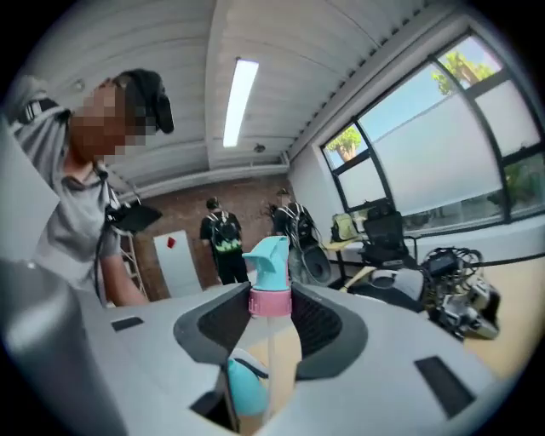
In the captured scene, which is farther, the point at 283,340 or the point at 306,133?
the point at 306,133

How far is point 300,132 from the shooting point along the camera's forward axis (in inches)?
91.10

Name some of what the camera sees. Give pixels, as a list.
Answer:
- clear dip tube (272, 358)
- pink collar (269, 301)

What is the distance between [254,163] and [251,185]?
60.3 cm

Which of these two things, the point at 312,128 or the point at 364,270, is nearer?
the point at 364,270

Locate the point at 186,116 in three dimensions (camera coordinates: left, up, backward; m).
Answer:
(1.109, 1.371, -1.232)

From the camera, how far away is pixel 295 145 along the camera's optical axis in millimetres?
2629

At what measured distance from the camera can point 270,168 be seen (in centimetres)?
275.4

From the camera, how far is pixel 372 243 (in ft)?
4.541

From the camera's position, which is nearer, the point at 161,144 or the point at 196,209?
the point at 161,144

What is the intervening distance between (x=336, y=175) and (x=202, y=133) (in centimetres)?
252.9

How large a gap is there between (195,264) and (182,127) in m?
2.144

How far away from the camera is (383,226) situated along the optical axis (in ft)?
4.305

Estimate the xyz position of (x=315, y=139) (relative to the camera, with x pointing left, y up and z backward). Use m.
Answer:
(-0.870, 1.605, -2.223)

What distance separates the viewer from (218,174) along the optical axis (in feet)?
7.662

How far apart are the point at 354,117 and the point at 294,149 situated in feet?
4.624

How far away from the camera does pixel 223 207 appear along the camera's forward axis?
103.60 inches

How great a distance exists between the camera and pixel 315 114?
73.18 inches
